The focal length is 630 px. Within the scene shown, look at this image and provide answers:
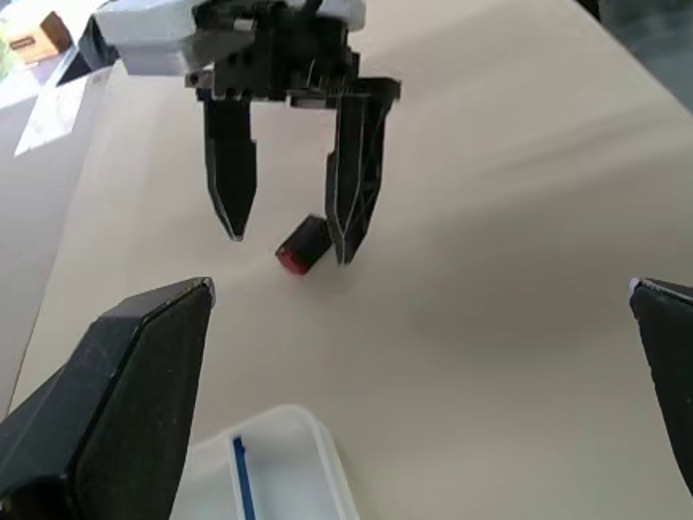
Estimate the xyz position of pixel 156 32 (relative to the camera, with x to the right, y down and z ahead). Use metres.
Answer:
(-0.068, -0.081, 0.229)

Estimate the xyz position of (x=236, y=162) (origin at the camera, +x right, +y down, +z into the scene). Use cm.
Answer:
(-5.5, -4.9, 32.1)

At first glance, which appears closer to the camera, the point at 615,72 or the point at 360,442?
the point at 360,442

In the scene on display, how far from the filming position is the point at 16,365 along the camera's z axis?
37.1cm

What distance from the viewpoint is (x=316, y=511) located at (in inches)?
9.15

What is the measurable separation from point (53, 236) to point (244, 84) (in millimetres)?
268

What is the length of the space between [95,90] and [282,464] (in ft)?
1.691

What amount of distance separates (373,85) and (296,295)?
11.2 cm

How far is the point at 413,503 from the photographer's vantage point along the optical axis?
0.736 ft

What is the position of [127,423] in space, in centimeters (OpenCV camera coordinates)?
(-2.4, 1.8, 7.0)

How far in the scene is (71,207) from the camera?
1.585 ft

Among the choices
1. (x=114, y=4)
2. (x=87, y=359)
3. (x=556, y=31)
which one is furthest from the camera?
(x=556, y=31)

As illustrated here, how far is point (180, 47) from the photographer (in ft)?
0.751

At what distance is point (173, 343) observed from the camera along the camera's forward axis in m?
0.085

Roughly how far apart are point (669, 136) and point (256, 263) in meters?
0.225

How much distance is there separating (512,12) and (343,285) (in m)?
0.275

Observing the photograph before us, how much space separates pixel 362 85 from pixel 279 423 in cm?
14.6

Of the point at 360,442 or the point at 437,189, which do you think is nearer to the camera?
the point at 360,442

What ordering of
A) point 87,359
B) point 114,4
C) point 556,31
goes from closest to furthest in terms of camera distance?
point 87,359 → point 114,4 → point 556,31

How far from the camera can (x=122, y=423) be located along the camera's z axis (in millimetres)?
68

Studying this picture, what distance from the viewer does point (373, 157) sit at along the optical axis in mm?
275

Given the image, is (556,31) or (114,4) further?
(556,31)

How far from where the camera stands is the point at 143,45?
0.236 metres
